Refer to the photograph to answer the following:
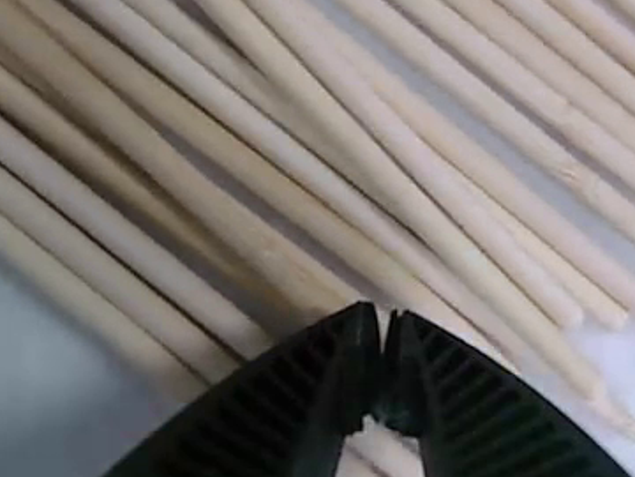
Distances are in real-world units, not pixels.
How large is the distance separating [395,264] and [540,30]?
0.173 ft

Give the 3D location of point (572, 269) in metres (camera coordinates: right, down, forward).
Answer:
(0.047, 0.006, 0.146)

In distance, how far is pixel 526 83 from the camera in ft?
0.482

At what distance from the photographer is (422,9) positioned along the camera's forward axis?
0.482ft

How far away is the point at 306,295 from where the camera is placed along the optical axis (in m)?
0.141

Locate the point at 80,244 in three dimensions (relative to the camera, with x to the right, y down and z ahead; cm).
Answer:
(-3.9, 0.1, 13.9)

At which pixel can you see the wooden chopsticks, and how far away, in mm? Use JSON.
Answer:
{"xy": [369, 99], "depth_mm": 142}

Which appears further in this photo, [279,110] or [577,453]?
[279,110]

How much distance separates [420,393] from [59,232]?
6.8 cm

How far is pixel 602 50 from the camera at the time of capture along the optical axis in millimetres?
150

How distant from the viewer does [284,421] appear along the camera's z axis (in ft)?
0.341

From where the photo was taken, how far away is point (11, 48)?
14.0cm

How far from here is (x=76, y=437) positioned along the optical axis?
138 millimetres

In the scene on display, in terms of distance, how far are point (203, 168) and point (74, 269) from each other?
0.027 meters

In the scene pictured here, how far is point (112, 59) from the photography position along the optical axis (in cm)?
14.2

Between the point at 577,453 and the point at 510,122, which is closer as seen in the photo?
the point at 577,453
